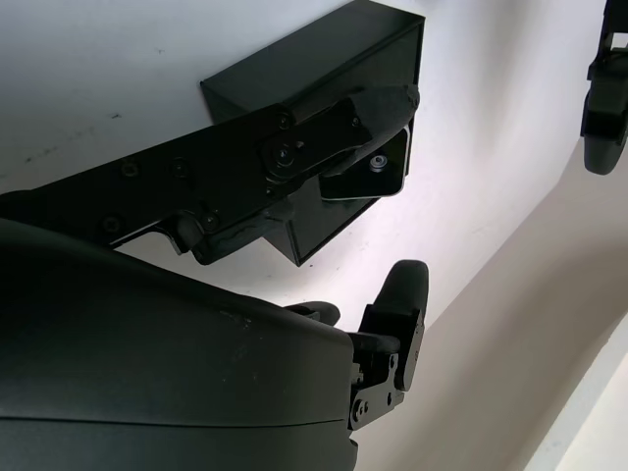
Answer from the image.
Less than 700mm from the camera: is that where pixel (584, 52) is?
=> yes
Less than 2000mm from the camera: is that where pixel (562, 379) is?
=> yes
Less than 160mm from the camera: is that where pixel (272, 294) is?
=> no
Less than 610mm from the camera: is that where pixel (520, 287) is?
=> no
